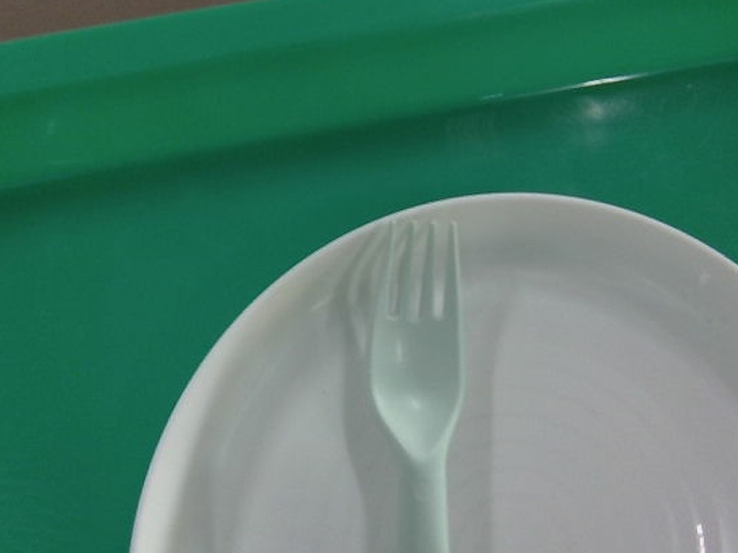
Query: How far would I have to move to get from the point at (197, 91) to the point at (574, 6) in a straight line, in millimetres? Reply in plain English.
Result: About 99mm apart.
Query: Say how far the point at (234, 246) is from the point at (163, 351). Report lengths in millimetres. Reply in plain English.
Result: Best guess: 34mm.
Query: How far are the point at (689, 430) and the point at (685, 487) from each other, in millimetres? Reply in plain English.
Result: Roughly 15mm.
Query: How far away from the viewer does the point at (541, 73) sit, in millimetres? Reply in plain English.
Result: Roughly 182mm from the viewpoint.
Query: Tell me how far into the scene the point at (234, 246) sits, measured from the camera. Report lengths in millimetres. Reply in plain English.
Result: The depth is 175mm.
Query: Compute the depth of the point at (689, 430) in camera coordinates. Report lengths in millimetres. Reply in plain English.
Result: Approximately 167mm.
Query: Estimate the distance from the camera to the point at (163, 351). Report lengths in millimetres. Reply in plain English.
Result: 169mm, roughly.
